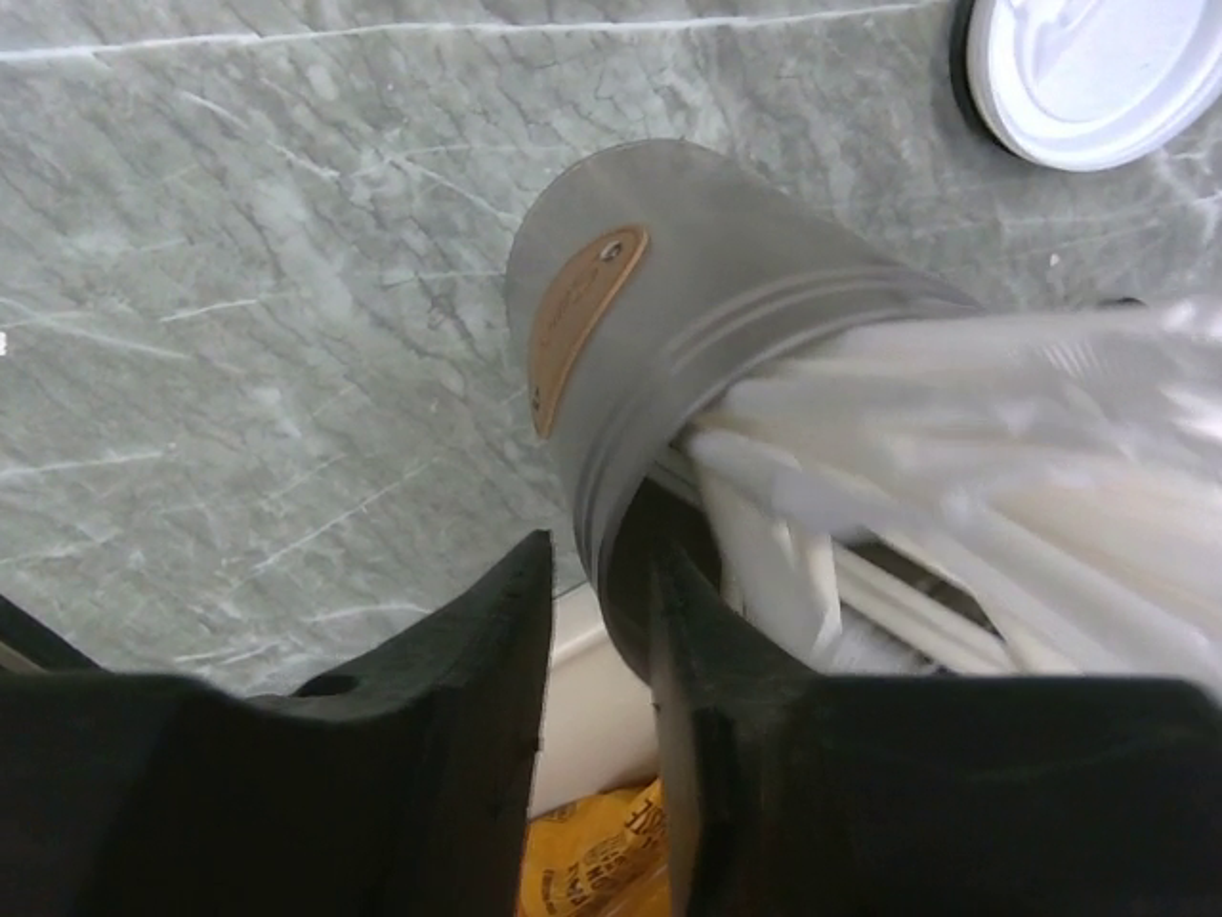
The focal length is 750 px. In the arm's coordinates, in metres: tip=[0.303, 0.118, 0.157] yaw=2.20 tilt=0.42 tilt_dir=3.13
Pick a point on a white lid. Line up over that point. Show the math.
White lid: at (1083, 85)
Where the gripper would land: (518, 320)
Error right in the picture ≈ 0.195 m
Error up in the picture ≈ 0.068 m
Picture right, in the arm's axes = (cos(yaw), sin(yaw)) = (cos(2.20), sin(2.20)) = (-0.589, 0.808)
Picture up, in the arm's axes = (-sin(yaw), cos(yaw)) = (-0.808, -0.589)
Move = error right · picture right + error up · picture up = 0.195 · (-0.589, 0.808) + 0.068 · (-0.808, -0.589) = (-0.170, 0.118) m
New position = tip + move = (0.303, 0.118) + (-0.170, 0.118) = (0.133, 0.236) m
Distance to move = √((-0.170)² + 0.118²) = 0.207 m
Lined up to begin with (within 0.02 m)? 0.207 ≥ 0.02, so no
